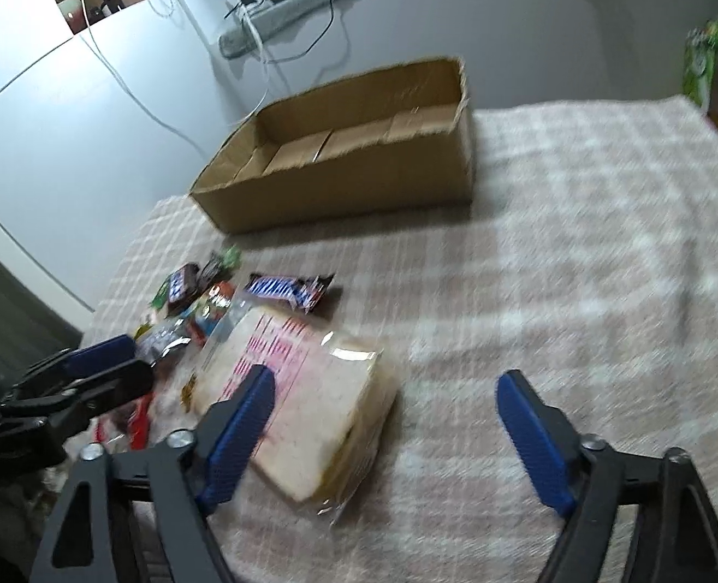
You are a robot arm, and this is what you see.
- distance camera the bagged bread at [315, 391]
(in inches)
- 6.1 inches.
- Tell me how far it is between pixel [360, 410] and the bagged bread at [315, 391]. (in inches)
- 0.9 inches.
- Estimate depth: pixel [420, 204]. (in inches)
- 9.8 inches.
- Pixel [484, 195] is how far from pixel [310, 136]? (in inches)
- 9.9 inches.
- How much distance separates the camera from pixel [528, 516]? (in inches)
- 4.5 inches.
